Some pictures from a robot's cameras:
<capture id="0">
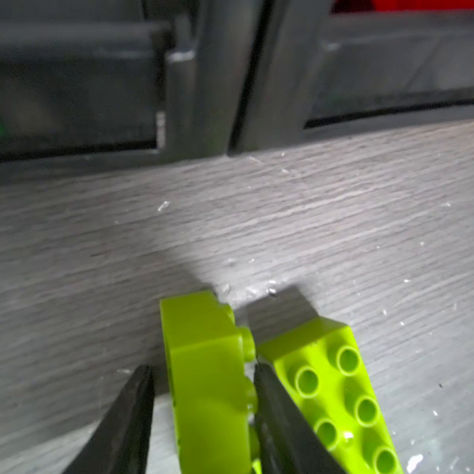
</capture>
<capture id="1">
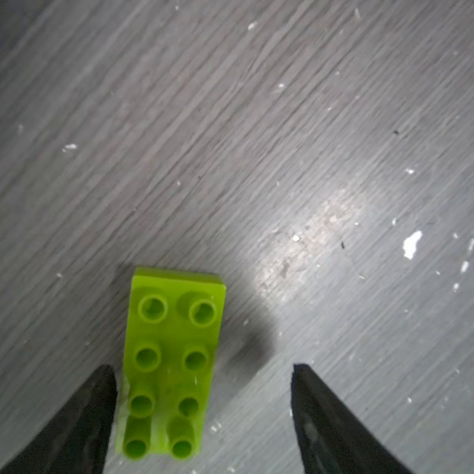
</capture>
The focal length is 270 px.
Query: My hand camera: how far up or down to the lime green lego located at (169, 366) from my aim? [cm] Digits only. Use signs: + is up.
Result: 0.8
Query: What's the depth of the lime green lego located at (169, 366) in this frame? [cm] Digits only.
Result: 9.1
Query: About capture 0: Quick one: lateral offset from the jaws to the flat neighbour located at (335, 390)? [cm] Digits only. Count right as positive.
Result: 4.6
